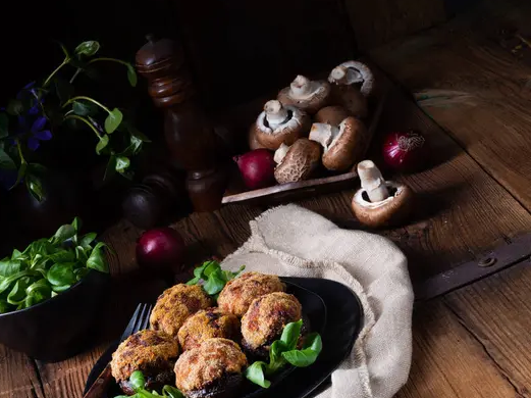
The camera is separated from the frayed linen cloth at pixel (365, 382) by 101.4 cm.
The estimated width of the wooden pepper mill at pixel (182, 121) is 4.5 cm.
Of the pair the wooden pepper mill at pixel (182, 121) and the bowl of mache greens at pixel (43, 295), the one farther out is the wooden pepper mill.
From the frayed linen cloth at pixel (365, 382) to the bowl of mache greens at pixel (43, 295) it is 32.7 cm.
